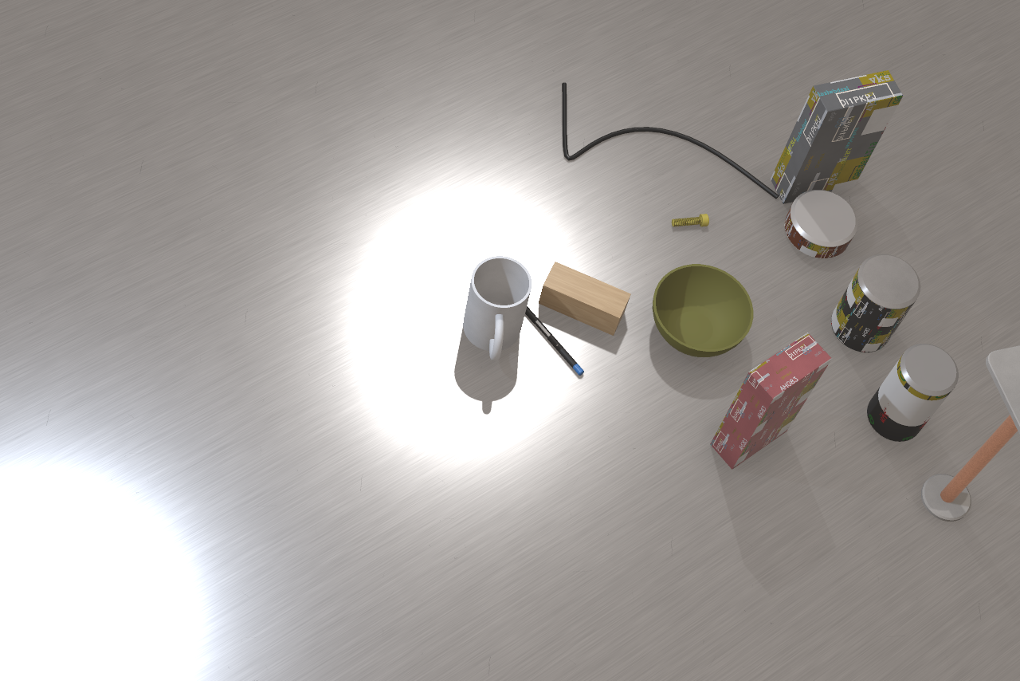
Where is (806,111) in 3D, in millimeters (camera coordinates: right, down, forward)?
(351, -272, 1788)

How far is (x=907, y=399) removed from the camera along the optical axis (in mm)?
1666

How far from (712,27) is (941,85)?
1.047 feet

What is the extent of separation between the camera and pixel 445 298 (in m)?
1.770

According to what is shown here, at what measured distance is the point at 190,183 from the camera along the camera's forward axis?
180.7cm

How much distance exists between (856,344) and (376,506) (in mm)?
603

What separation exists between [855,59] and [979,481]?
625mm

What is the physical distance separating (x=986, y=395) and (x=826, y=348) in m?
0.197

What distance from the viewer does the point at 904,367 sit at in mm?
1655

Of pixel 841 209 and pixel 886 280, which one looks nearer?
pixel 886 280

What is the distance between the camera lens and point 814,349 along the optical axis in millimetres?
1590

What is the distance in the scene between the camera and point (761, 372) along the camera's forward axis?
5.144 feet

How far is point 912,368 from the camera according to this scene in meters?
1.654

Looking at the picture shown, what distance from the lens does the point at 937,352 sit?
1669 millimetres

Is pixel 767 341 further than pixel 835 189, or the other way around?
pixel 835 189

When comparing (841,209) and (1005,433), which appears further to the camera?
(841,209)

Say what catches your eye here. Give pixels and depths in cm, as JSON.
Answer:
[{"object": "pen", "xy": [554, 341], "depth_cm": 175.0}, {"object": "box", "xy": [836, 135], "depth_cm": 179.3}]

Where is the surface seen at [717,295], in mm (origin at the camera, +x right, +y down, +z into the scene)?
(247, -54, 1794)
